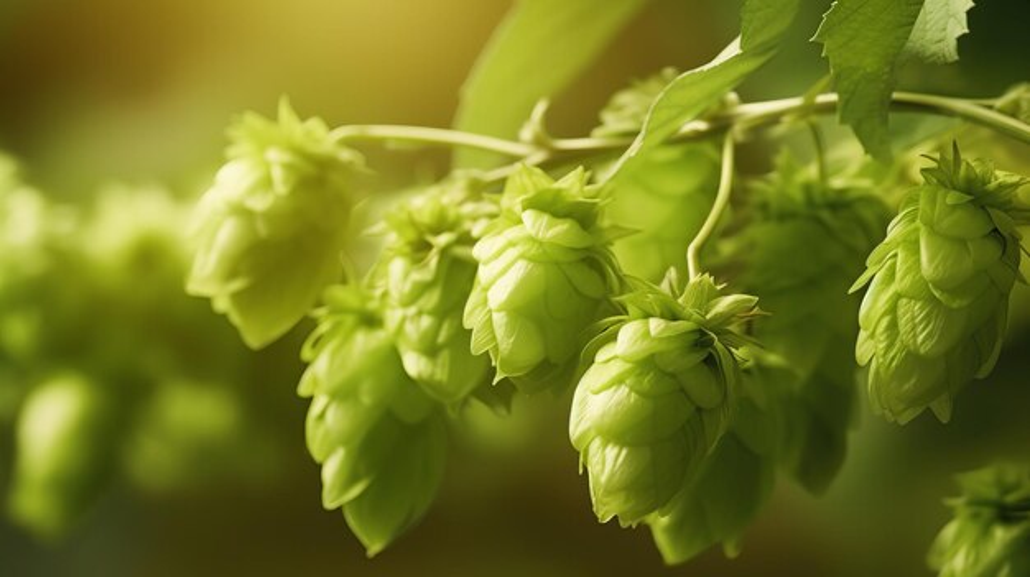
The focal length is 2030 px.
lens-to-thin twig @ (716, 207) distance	10.6 in.
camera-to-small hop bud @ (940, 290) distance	9.3 in.
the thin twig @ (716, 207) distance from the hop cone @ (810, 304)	1.0 in.
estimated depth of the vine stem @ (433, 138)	12.0 in.
